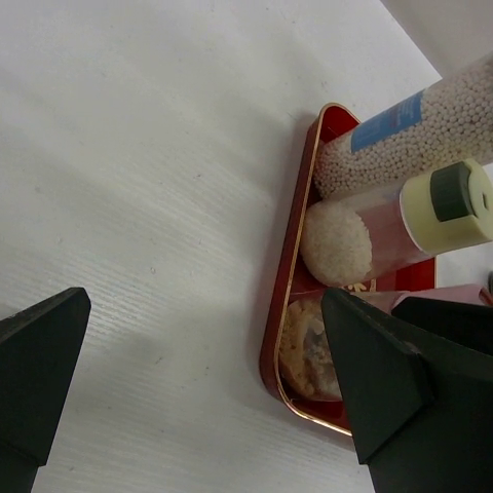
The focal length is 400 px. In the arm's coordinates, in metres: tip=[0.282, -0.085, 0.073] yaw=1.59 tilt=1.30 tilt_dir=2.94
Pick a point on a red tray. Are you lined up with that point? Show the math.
Red tray: at (328, 123)
Spot straight below the gripper: (130, 319)
Gap right in the picture ≈ 0.150 m
Gap up in the picture ≈ 0.170 m
Picture right, in the arm's axes = (cos(yaw), sin(yaw)) = (cos(1.59), sin(1.59)) = (-0.019, 1.000)
Picture up, in the arm's axes = (-sin(yaw), cos(yaw)) = (-1.000, -0.019)
Move = gap right × picture right + gap up × picture up = 0.150 × (-0.019, 1.000) + 0.170 × (-1.000, -0.019) = (-0.173, 0.147) m
Goal = tip + move = (0.282, -0.085) + (-0.173, 0.147) = (0.109, 0.062) m
Length of the move = √((-0.173)² + 0.147²) = 0.227 m
Lined up (within 0.02 m)? 0.227 ≥ 0.02, so no
